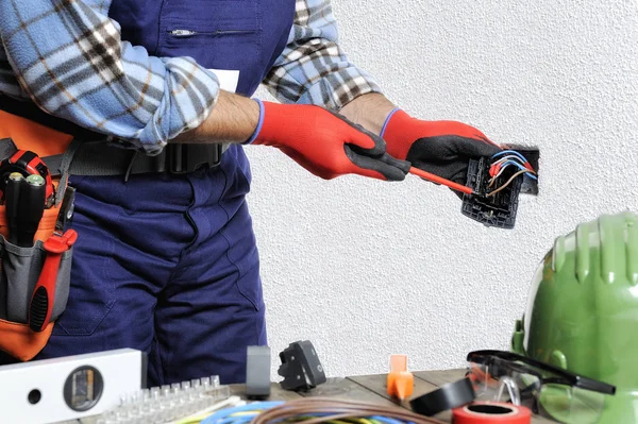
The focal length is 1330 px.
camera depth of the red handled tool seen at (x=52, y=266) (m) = 1.7
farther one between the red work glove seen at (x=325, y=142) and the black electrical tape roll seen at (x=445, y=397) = red work glove
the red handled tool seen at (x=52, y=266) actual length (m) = 0.2
